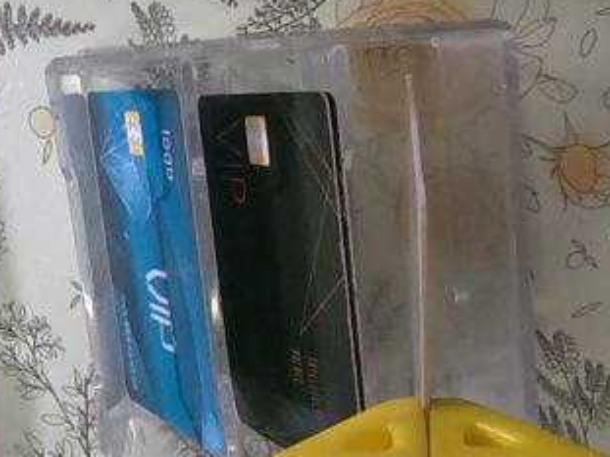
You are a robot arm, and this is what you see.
depth to the point at column 259, row 383	180 millimeters
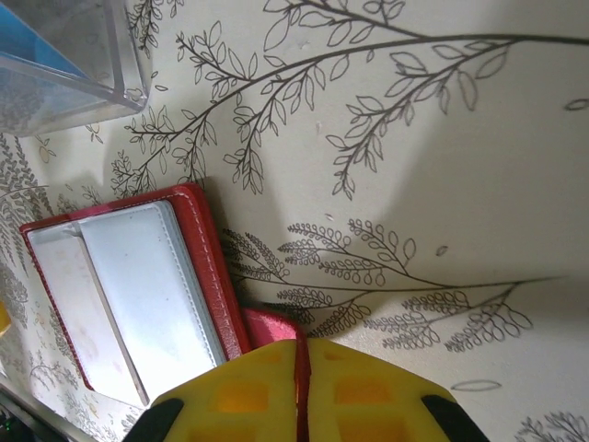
depth to the point at column 149, row 23	102 millimeters
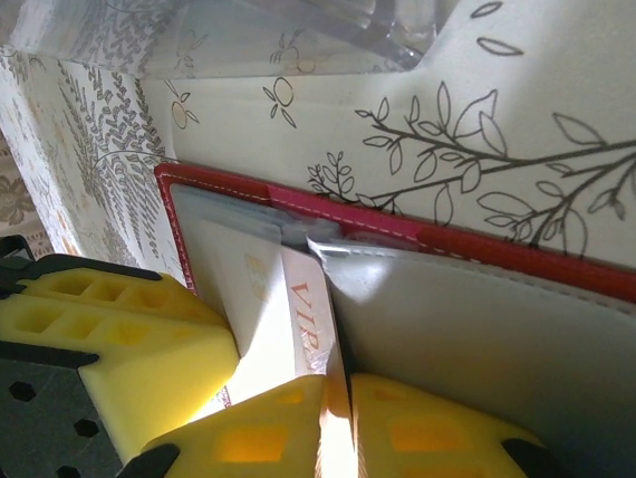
depth to the point at column 218, row 273	123 millimeters
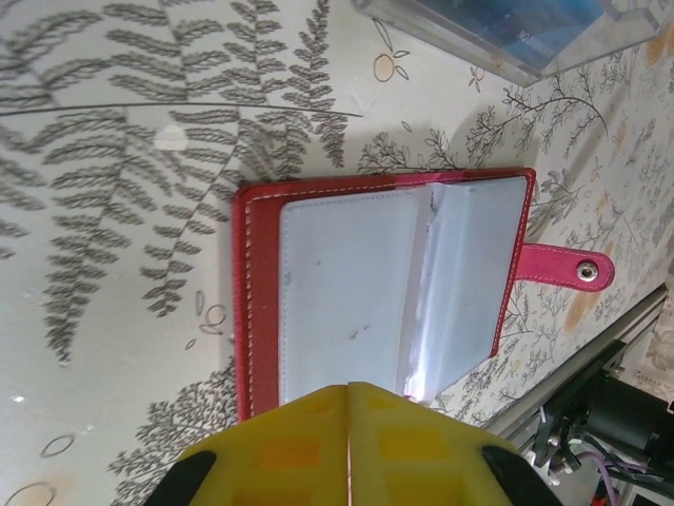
depth to the point at column 472, row 210	159 millimeters
